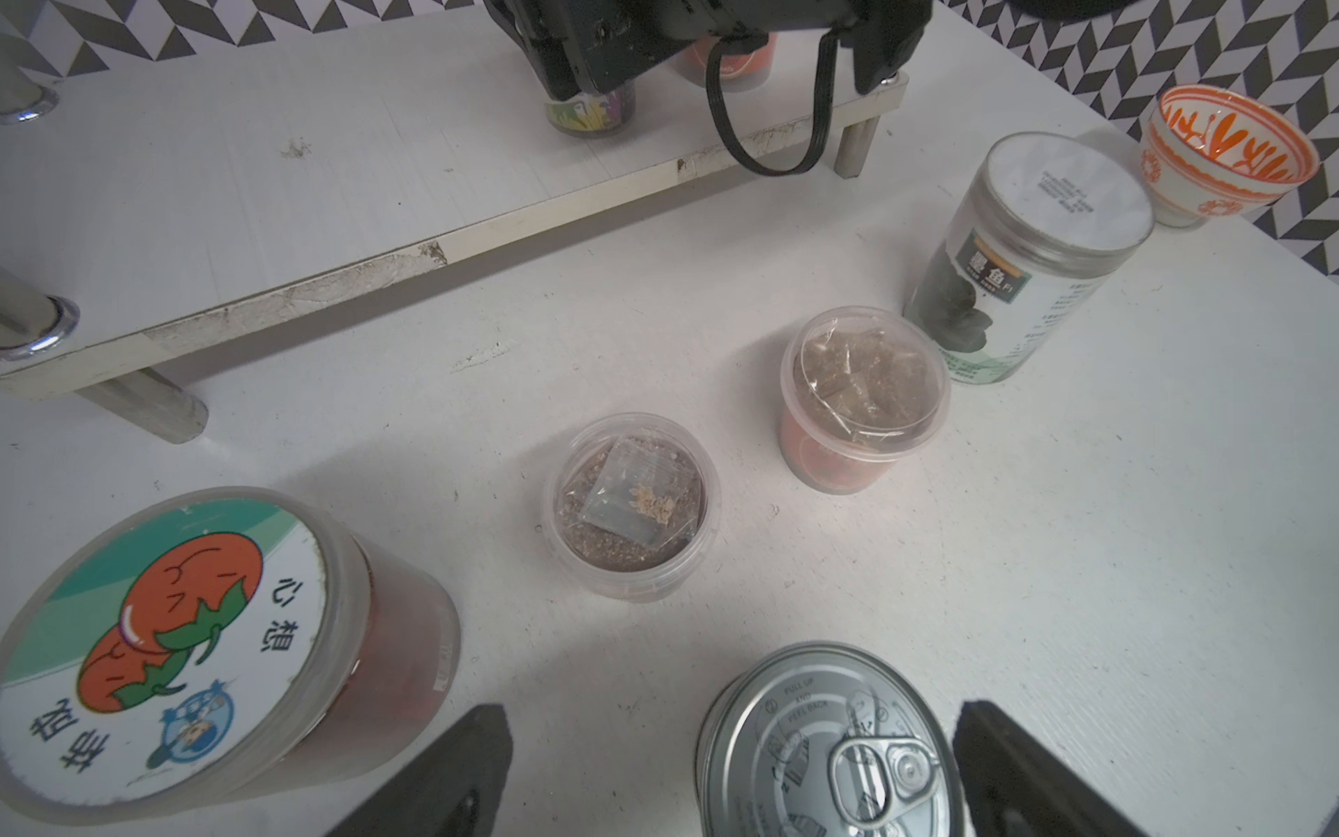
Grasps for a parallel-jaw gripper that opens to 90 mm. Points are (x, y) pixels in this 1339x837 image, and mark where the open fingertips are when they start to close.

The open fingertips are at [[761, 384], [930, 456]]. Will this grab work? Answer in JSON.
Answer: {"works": true}

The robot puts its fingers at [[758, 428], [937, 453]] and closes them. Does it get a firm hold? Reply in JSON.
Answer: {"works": true}

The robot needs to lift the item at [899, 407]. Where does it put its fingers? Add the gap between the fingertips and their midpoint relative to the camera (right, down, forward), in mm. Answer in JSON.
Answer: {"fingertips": [[771, 363], [926, 461]], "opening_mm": 90, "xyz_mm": [71, -18, 244]}

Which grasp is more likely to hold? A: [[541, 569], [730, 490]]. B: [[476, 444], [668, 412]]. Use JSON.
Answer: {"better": "A", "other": "slips"}

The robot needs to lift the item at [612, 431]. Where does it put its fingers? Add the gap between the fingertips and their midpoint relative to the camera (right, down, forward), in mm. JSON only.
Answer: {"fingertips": [[535, 543], [735, 505]], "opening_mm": 90, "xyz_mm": [-32, 32, 210]}

